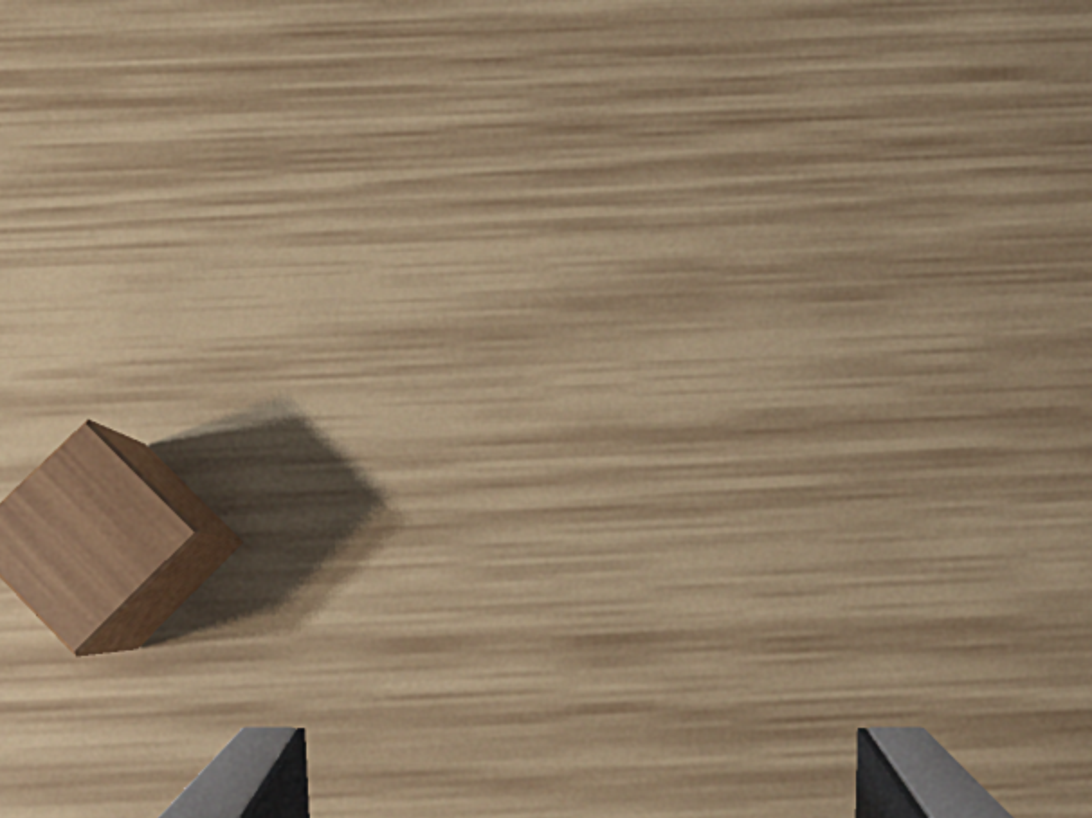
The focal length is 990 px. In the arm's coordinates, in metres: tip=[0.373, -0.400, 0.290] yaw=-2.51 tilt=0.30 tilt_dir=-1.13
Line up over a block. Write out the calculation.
Block: pixel (103, 541)
Spot straight below the gripper: (539, 679)
Gap right in the picture ≈ -0.132 m
Gap up in the picture ≈ 0.045 m
Picture right, in the arm's axes = (cos(yaw), sin(yaw)) = (cos(-2.51), sin(-2.51)) = (-0.807, -0.590)
Picture up, in the arm's axes = (-sin(yaw), cos(yaw)) = (0.590, -0.807)
Move = gap right · picture right + gap up · picture up = -0.132 · (-0.807, -0.590) + 0.045 · (0.590, -0.807) = (0.133, 0.042) m
New position = tip + move = (0.373, -0.400) + (0.133, 0.042) = (0.506, -0.358) m
Length of the move = √(0.133² + 0.042²) = 0.139 m
Already lined up (within 0.02 m)? 0.139 ≥ 0.02, so no
